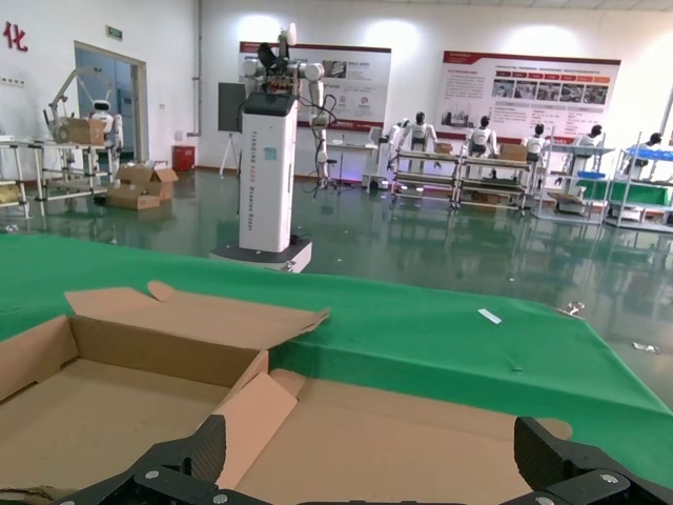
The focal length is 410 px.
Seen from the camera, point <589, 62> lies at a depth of 574.9 cm.
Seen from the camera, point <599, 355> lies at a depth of 56.2 cm.
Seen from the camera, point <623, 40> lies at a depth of 563.4 cm.
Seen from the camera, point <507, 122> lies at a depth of 610.2 cm.
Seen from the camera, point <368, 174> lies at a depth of 642.8 cm.
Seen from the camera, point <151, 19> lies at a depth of 559.9 cm.
